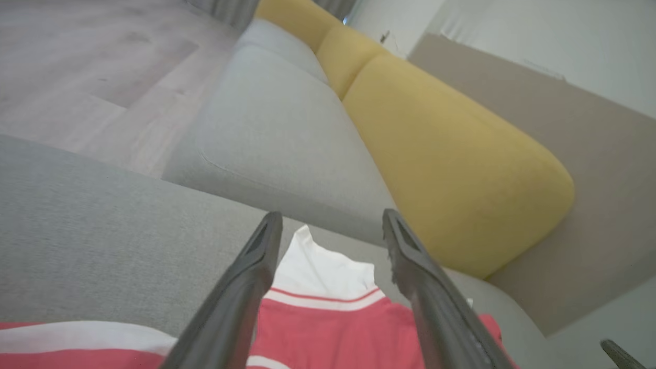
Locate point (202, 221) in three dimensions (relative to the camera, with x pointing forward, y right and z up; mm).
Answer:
(304, -150, -45)

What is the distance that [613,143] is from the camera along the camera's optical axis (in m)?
0.634

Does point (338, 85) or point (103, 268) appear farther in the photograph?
point (338, 85)

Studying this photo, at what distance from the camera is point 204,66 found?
1657mm

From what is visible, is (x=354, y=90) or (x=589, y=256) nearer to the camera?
(x=589, y=256)

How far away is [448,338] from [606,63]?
1441 mm

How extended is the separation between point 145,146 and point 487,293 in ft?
3.574

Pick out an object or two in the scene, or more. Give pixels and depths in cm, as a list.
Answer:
- grey seat (273, 117): 66.6 cm

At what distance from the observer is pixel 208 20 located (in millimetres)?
2652

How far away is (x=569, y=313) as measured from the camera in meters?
0.600

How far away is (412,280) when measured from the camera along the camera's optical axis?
75mm

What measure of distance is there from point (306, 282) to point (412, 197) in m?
0.543

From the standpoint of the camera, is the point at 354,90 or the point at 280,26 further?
the point at 280,26

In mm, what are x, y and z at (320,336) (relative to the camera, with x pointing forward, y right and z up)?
(246, -7, -151)

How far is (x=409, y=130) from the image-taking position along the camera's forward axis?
880mm

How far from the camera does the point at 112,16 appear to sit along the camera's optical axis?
1.500 metres

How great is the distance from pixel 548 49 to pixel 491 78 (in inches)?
15.32

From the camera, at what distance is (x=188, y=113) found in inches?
45.37
